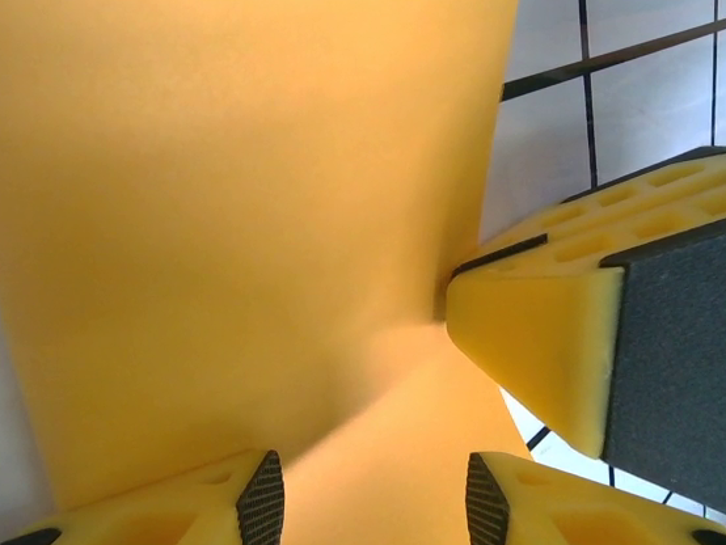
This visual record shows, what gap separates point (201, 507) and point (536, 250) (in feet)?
0.244

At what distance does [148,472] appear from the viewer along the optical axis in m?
0.080

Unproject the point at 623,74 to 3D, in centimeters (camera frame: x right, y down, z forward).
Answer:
(8.0, -6.1, 15.9)

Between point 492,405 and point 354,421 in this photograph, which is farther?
point 492,405

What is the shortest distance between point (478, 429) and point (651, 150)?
0.117 m

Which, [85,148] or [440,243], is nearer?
[85,148]

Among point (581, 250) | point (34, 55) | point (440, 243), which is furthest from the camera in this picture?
point (440, 243)

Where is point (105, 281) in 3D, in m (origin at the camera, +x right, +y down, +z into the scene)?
(-0.035, 0.001, 0.071)

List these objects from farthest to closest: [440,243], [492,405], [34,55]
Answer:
1. [492,405]
2. [440,243]
3. [34,55]

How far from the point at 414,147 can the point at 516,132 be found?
37 millimetres

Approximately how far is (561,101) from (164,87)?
0.351ft

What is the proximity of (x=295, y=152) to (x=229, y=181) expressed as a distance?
13mm

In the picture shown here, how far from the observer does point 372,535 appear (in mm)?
112

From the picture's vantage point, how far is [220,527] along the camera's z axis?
6.3cm

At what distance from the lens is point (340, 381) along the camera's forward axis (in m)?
0.102

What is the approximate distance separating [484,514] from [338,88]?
75mm

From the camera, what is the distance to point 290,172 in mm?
87

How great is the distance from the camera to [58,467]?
0.072 meters

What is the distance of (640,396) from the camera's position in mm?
82

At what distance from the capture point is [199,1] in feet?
0.244

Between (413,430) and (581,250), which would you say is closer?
(581,250)

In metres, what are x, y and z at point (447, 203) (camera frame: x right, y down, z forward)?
(0.019, -0.015, 0.115)

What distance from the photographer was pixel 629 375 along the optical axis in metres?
0.082
